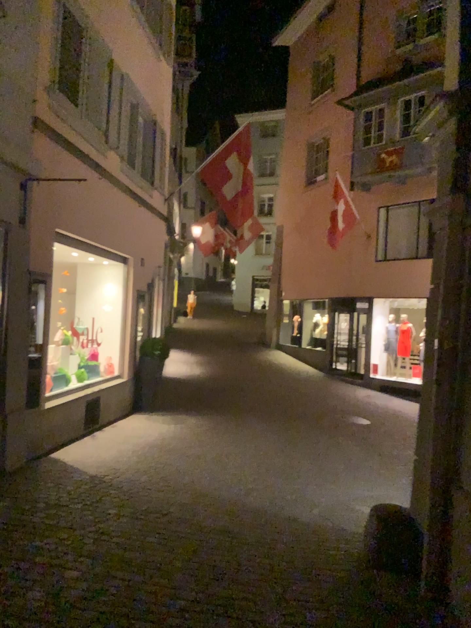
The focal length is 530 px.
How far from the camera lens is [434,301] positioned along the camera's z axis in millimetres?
3621

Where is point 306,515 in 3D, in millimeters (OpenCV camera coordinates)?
(655, 1889, 4777)

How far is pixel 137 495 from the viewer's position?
485 cm

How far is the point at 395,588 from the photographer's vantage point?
3424 mm

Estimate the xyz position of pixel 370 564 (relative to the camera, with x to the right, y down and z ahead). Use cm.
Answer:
(96, 182, 372)

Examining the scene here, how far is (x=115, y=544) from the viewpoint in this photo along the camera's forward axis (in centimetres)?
378

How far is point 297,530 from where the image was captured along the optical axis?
448 cm

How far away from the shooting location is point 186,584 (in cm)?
337

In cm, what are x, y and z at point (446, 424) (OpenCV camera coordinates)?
(136, 75, 338)

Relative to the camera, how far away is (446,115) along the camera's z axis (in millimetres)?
3785

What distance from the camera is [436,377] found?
350cm

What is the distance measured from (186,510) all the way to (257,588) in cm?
138

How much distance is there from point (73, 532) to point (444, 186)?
3731 mm

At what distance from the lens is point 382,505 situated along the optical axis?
3961 millimetres
